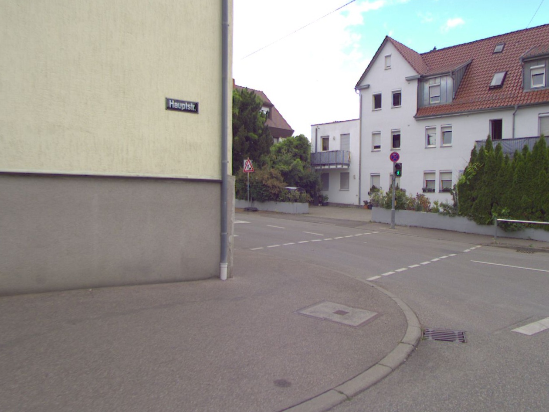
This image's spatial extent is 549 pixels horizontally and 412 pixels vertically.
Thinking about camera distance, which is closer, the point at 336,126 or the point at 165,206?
the point at 165,206

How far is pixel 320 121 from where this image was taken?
35.8m

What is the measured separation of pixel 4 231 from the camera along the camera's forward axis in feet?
18.3

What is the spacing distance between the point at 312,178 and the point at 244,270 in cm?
2550

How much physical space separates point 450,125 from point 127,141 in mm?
25843

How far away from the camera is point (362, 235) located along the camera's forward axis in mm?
15466

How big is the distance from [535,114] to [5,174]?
2658 cm

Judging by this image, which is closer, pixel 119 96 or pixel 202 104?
pixel 119 96

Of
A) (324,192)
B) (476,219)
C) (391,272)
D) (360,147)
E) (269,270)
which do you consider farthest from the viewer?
(324,192)

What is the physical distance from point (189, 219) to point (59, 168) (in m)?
1.94

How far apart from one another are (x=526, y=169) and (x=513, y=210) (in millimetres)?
1497

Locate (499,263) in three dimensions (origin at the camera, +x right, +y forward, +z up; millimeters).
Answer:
(5569, 10431, -1356)

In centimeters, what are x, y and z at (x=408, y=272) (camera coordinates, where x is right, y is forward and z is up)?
(283, 899, -134)

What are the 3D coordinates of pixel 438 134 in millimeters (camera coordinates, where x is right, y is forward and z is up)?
(10938, 28366, 4571)

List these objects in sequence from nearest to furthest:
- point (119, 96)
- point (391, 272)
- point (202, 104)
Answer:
point (119, 96) < point (202, 104) < point (391, 272)

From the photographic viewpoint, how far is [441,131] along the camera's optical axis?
28216mm

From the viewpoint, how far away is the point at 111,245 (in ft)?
20.6

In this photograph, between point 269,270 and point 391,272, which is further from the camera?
point 391,272

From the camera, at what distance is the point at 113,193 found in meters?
6.26

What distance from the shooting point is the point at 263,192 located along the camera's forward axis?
25163 millimetres

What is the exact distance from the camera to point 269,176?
2468 cm

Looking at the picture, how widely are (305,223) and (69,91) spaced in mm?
13407

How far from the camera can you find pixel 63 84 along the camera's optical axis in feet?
19.4
